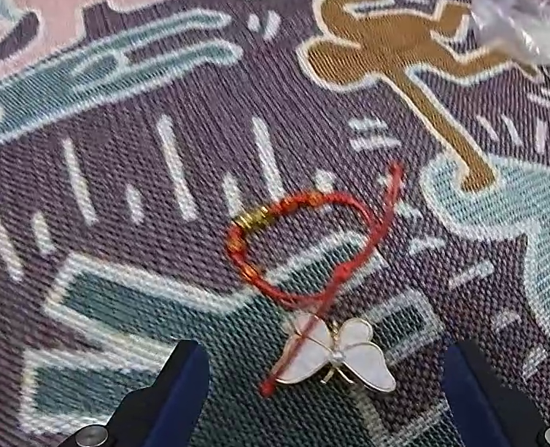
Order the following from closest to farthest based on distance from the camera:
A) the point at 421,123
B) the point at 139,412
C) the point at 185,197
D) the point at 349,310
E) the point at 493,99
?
the point at 139,412, the point at 349,310, the point at 185,197, the point at 421,123, the point at 493,99

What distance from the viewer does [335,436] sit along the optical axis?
136 mm

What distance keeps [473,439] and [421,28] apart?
0.28 meters

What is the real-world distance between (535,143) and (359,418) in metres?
0.19

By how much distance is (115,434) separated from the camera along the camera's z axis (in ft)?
0.25

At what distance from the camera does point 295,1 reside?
0.28 metres

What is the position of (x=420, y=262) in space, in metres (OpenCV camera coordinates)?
(0.059, 0.016, 0.176)

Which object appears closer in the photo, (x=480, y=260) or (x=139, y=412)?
(x=139, y=412)

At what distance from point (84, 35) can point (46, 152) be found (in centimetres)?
10.2

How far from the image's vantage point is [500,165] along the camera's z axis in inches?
8.36

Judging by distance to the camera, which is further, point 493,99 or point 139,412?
point 493,99

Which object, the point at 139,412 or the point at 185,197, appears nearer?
the point at 139,412

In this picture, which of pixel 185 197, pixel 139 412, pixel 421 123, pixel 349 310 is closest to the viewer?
pixel 139 412

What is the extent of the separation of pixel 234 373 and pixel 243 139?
0.11 m

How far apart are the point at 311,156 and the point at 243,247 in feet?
0.19

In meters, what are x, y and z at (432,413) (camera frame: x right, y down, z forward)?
(0.054, 0.068, 0.141)

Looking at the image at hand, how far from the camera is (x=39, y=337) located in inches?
5.81

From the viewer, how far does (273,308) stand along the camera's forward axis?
6.37 inches

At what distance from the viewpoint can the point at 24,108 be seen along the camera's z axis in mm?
211

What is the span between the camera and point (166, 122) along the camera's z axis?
8.32 inches

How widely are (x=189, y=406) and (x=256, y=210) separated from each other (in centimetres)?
10.0

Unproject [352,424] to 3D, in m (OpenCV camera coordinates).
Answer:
(0.025, 0.068, 0.139)

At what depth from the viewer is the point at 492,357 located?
154 millimetres
